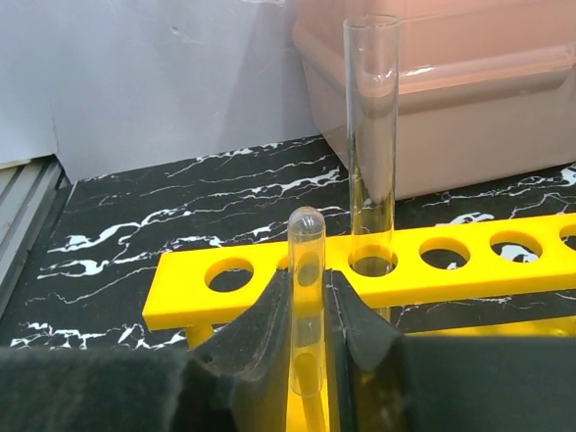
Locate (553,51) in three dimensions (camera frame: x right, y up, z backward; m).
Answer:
(0.196, 0.121, -0.300)

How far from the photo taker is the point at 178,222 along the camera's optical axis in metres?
0.388

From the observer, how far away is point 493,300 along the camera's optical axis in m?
0.271

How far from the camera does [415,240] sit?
0.627ft

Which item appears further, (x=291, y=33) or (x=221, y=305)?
(x=291, y=33)

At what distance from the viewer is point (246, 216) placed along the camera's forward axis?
0.383 meters

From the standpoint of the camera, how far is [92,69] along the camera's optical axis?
0.475m

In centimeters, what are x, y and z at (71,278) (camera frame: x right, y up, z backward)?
(-17.0, -4.9, -34.2)

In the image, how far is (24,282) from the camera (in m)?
0.347

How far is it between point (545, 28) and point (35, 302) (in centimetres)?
42.3

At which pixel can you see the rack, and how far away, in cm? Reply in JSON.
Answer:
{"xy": [487, 269], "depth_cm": 17.1}

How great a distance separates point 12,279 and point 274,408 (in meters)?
0.353

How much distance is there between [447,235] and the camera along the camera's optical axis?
19.1 cm

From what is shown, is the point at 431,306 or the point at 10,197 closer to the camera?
the point at 431,306

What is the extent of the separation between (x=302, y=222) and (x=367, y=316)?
0.048 meters

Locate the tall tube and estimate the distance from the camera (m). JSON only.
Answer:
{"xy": [372, 132], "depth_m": 0.151}

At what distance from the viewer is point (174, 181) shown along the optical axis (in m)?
0.449

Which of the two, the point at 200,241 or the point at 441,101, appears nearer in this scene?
the point at 441,101

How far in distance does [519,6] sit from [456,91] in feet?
0.230
